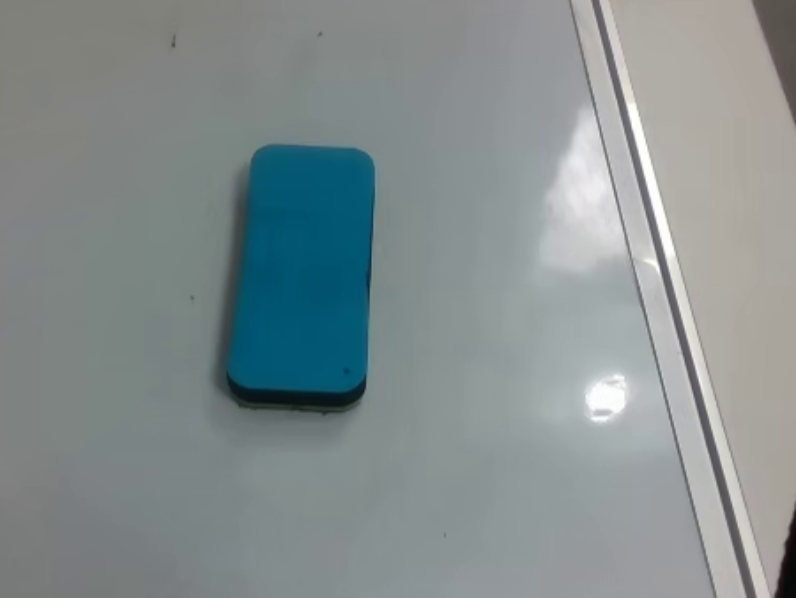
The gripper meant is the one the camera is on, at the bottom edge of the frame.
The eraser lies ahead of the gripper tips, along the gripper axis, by 272 millimetres.
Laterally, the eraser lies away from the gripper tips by 7 millimetres left.
